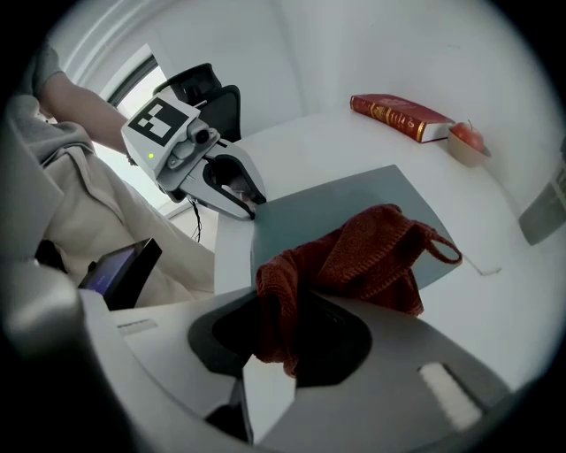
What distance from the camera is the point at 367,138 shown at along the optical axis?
23.3 centimetres

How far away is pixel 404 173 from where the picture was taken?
16.1cm

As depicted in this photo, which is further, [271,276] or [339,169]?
[339,169]

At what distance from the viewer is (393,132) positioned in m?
0.229

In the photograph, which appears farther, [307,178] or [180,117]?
[307,178]

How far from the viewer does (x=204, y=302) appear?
61 millimetres

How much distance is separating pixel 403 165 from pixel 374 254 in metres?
0.201

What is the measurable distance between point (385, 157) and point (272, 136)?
294 mm

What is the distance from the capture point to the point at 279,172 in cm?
23.5

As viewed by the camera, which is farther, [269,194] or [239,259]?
[269,194]

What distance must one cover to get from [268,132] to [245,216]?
1.151 feet

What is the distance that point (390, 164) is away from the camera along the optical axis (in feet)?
0.586

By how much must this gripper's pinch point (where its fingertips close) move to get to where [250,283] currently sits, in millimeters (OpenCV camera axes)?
(-30, 14, 33)

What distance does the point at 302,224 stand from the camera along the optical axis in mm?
153

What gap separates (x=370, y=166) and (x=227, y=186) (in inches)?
10.36

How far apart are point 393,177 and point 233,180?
0.245 metres

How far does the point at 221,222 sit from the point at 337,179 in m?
0.194

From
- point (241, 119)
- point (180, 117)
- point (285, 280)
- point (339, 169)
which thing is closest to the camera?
point (285, 280)

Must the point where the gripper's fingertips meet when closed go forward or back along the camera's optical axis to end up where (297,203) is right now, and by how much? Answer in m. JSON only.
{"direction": "forward", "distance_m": 0.065}

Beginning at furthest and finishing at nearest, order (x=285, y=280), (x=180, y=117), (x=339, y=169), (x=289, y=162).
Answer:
1. (x=289, y=162)
2. (x=339, y=169)
3. (x=180, y=117)
4. (x=285, y=280)

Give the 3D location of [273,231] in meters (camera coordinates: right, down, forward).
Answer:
(-0.012, 0.009, 0.158)

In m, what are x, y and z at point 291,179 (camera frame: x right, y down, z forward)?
(0.012, -0.075, 0.216)

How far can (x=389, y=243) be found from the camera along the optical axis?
8.2 centimetres

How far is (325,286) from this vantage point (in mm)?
93

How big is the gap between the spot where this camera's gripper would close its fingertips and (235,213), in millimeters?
103

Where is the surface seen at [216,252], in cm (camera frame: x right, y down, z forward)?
(-9.6, 4.1, 17.6)

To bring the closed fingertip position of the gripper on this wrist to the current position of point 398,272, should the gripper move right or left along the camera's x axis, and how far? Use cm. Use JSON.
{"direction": "right", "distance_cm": 9.2}
